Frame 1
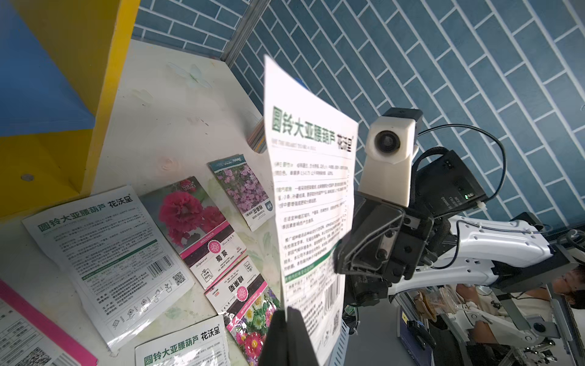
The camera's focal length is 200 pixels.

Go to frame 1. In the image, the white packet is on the left.
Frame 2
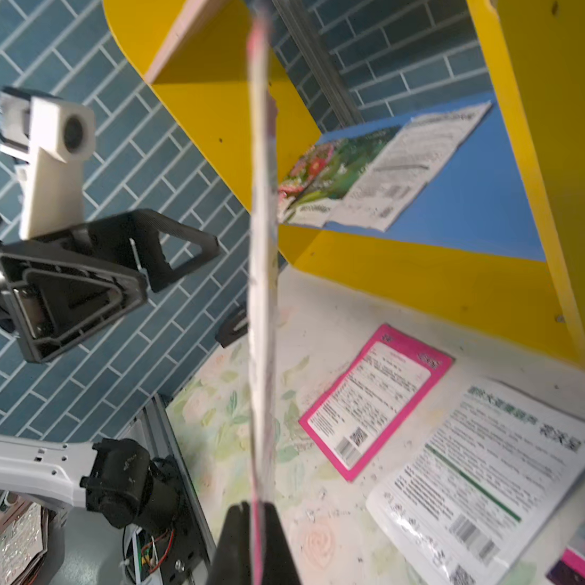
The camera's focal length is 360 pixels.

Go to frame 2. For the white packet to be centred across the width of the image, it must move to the left.
